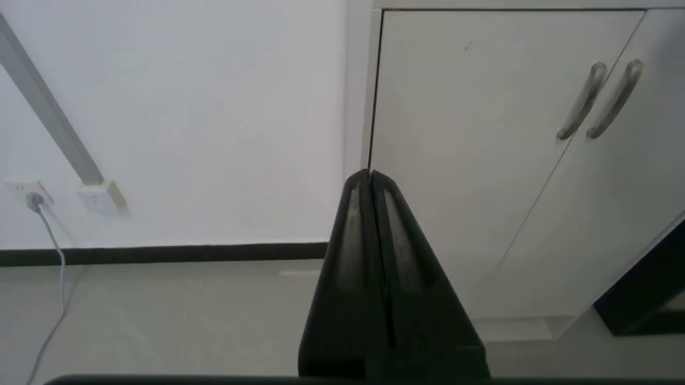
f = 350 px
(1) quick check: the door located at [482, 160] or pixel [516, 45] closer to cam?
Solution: Pixel [516, 45].
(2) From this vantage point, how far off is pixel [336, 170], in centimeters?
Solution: 63.9 centimeters.
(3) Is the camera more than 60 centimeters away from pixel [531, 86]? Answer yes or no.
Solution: No.
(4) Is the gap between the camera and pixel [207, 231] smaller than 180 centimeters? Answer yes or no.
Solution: Yes.
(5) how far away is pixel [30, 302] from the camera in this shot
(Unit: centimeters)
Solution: 71.7 centimeters.
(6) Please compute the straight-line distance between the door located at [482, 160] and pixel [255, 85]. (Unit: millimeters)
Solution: 347 millimeters.
